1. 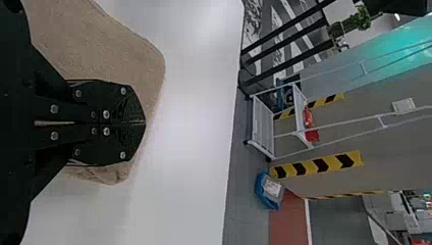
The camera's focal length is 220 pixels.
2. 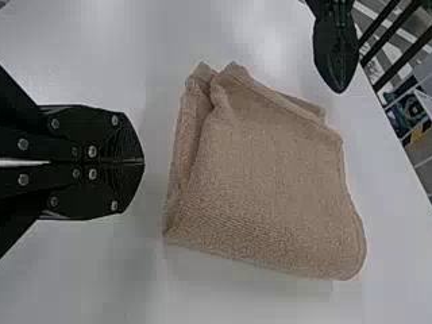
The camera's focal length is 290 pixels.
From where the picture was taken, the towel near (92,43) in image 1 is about 24.9cm away.
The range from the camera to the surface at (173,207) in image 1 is 29.1cm.
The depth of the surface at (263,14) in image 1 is 364.4cm.
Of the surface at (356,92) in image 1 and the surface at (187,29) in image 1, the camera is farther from the surface at (356,92) in image 1.
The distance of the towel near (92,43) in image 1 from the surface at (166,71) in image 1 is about 12.3cm.
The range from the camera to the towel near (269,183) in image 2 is 25.7cm.
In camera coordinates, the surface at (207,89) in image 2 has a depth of 29.8cm.
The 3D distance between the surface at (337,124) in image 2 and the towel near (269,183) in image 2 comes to 25.2cm.
